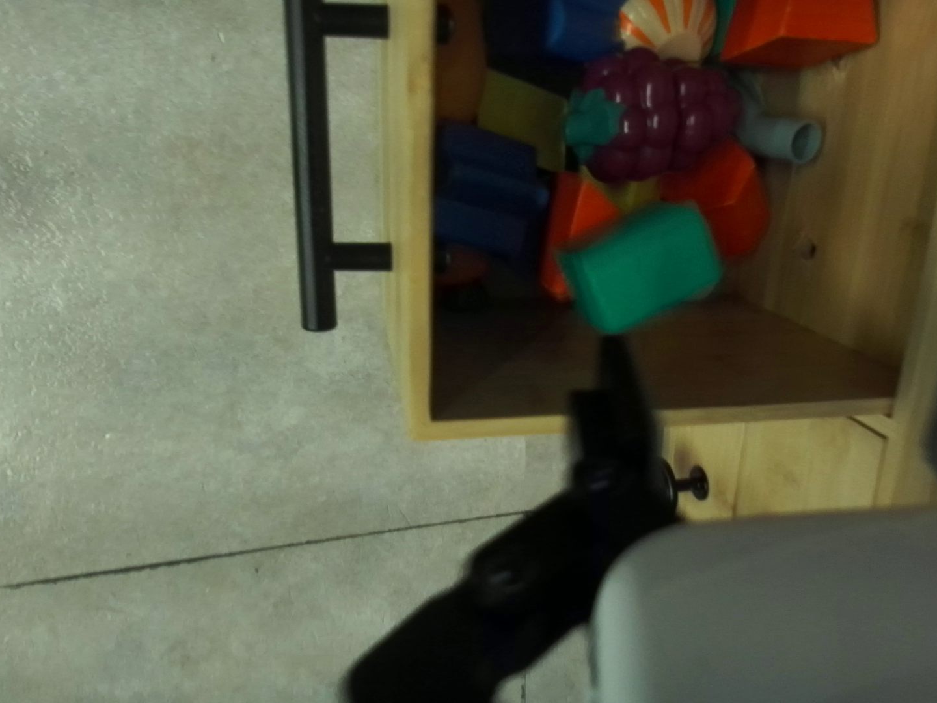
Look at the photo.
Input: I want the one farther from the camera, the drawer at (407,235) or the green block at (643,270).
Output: Farther: the green block
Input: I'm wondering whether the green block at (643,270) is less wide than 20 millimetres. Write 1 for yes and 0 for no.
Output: 0
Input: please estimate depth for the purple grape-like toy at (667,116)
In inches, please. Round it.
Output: Somewhere near 10 inches.
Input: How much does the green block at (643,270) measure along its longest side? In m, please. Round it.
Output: It measures roughly 0.05 metres.
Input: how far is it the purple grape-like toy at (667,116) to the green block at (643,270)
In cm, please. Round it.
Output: Looks like 6 centimetres.
